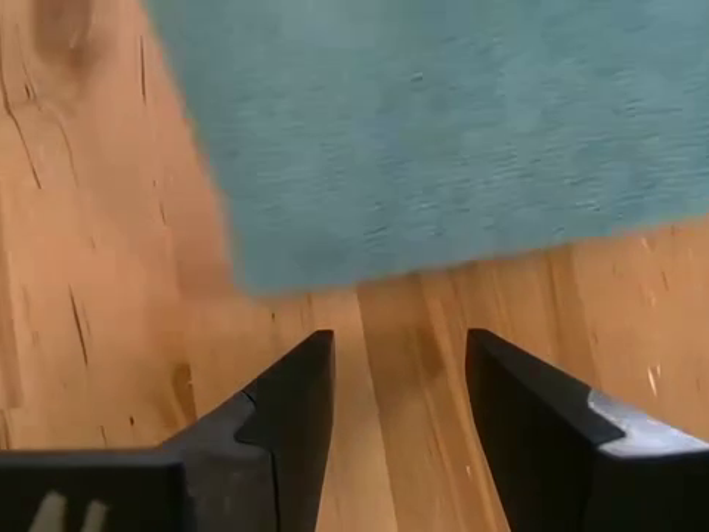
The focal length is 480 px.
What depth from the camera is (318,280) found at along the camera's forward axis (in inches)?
4.72

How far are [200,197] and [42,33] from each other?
0.211ft

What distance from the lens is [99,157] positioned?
0.126 m

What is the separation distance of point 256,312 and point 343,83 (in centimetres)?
6.3

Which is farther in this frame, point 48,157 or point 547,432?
point 48,157

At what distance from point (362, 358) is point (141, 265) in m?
0.061

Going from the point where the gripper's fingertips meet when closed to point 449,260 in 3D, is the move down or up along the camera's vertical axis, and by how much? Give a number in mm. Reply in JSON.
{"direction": "up", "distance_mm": 20}

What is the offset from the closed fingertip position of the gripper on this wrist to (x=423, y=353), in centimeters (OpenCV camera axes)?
(0.6, 0.2, 0.8)

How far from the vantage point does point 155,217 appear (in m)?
0.123

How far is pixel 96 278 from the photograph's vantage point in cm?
12.3

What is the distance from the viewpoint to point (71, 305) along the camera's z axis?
0.402 feet

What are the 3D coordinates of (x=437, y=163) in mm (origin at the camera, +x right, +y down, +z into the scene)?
(21, -26, 121)

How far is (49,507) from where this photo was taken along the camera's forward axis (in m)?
0.036

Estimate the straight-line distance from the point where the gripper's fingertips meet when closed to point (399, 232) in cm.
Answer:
2.9

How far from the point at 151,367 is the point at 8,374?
0.038m

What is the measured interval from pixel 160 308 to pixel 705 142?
14.2 centimetres

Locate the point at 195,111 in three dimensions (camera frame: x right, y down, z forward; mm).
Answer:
(-41, -40, 125)

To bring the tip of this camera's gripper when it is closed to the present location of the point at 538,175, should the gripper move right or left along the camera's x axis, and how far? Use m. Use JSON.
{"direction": "right", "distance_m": 0.035}

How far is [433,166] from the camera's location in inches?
4.76

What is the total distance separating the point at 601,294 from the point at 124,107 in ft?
0.429

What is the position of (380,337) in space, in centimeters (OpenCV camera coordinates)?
(0.6, 1.8, 11.8)

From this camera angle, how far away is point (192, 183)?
0.124 meters

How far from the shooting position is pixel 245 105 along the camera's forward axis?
0.125 meters

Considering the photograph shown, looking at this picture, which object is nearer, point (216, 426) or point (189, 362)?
point (216, 426)
